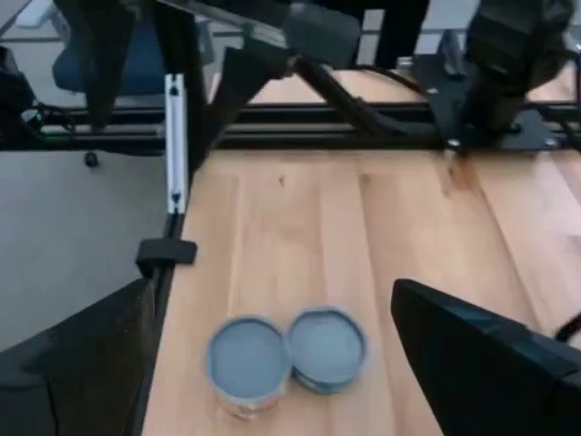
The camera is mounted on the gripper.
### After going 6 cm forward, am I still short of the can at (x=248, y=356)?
yep

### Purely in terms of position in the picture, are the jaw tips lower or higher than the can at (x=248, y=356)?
higher

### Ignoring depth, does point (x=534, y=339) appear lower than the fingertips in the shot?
yep

